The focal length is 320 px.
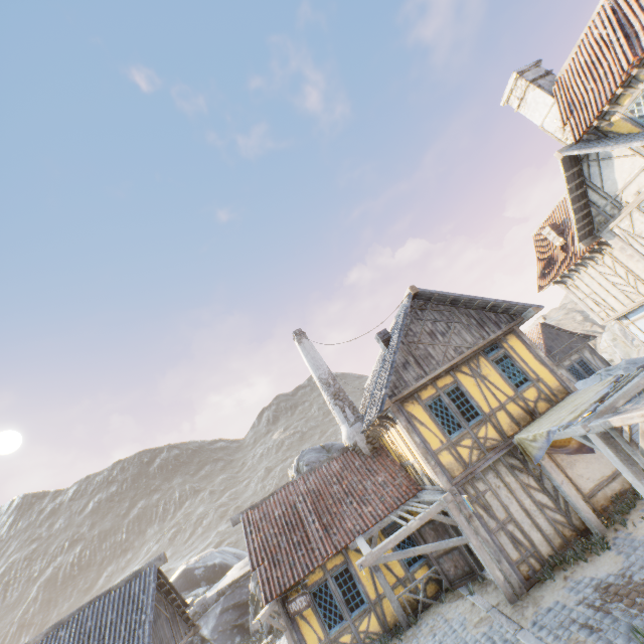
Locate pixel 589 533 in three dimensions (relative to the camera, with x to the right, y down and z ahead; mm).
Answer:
(7260, 5756, 8750)

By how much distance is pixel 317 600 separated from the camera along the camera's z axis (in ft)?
36.0

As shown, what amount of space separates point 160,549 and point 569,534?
7972 centimetres

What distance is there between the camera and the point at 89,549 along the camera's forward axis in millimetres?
75250

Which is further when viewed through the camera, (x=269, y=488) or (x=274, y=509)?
(x=269, y=488)

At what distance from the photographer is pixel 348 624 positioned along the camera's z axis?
35.1 feet

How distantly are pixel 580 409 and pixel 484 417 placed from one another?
2749mm

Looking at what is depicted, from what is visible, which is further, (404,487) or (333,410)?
(333,410)

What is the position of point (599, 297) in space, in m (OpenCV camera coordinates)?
(13.12, -1.17, 15.24)

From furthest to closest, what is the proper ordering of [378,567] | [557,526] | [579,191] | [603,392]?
[579,191] > [378,567] > [557,526] > [603,392]

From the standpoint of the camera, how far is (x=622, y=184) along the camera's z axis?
11.4m

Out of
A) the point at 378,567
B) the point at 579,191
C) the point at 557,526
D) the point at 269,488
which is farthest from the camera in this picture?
the point at 269,488

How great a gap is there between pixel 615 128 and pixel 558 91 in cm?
360

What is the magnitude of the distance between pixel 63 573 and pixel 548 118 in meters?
109

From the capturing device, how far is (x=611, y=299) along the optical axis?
14.8 metres

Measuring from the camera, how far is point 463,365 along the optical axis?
1145 cm

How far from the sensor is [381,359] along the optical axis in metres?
15.2

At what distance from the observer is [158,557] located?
41.0ft

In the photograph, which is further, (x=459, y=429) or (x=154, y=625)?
(x=154, y=625)

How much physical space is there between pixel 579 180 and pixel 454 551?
1433 cm

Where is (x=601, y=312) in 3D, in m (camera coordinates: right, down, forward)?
(13.52, -0.46, 15.59)

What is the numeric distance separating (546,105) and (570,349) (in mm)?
16445

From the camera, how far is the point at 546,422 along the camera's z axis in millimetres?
9242
